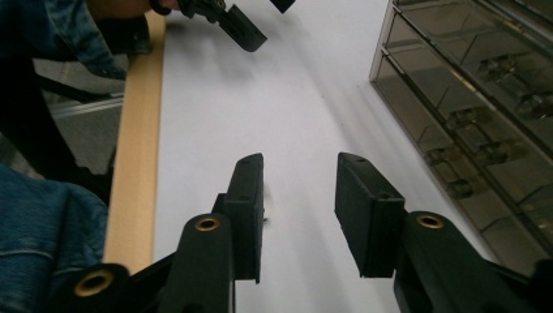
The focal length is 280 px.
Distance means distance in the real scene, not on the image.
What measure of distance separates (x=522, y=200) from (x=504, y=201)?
10 millimetres

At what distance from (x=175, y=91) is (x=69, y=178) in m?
0.224

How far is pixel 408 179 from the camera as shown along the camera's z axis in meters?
0.199

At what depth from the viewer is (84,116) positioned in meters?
1.232

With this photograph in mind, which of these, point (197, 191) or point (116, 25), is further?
point (116, 25)

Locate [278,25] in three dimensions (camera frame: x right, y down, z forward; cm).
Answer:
(0.3, -15.1, 32.6)

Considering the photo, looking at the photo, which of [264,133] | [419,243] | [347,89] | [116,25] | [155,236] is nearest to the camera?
[419,243]

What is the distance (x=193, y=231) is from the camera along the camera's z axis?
65 mm

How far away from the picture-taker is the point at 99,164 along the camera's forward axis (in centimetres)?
107.4

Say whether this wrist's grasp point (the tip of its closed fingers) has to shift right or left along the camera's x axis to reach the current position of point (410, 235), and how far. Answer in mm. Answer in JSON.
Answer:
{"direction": "right", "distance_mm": 23}

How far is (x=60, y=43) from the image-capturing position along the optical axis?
0.973 feet

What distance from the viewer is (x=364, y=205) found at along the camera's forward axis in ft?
0.248

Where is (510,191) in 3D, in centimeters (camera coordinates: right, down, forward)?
(11.9, 1.8, 14.2)

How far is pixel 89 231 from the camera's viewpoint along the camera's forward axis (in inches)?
9.72

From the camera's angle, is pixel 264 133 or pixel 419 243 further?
pixel 264 133

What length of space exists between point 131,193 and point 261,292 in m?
0.133

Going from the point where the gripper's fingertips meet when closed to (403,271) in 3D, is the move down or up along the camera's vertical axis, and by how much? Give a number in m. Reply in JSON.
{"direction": "down", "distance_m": 0.022}

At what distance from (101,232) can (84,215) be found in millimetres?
33

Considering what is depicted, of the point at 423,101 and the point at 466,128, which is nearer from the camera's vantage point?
the point at 466,128

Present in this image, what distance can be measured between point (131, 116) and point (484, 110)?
0.281m

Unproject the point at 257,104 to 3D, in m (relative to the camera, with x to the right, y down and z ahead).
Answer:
(-0.016, -0.045, 0.249)

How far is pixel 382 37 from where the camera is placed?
22.2 centimetres

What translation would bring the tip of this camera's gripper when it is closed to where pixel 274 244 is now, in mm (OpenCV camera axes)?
(-10, 48, 63)

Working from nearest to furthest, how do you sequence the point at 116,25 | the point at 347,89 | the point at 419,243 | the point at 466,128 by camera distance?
the point at 419,243
the point at 466,128
the point at 347,89
the point at 116,25

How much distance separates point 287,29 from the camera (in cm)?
32.1

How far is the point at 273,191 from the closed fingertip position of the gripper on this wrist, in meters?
0.088

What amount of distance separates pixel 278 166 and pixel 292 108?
2.40 inches
